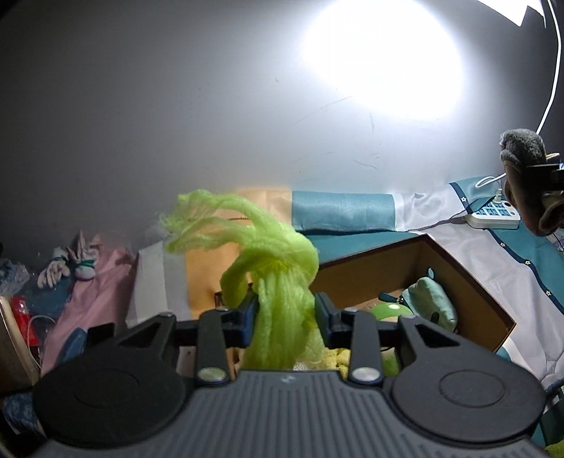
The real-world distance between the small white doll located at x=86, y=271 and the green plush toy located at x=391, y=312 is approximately 63.4 cm.
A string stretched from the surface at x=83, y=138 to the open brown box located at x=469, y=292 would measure 74.4 cm.
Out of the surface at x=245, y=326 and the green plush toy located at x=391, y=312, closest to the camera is the surface at x=245, y=326.
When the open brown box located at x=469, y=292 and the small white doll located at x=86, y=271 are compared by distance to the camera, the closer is the open brown box.
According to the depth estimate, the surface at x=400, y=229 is 55.0 cm from the camera.
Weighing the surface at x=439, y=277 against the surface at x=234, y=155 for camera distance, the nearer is the surface at x=439, y=277.
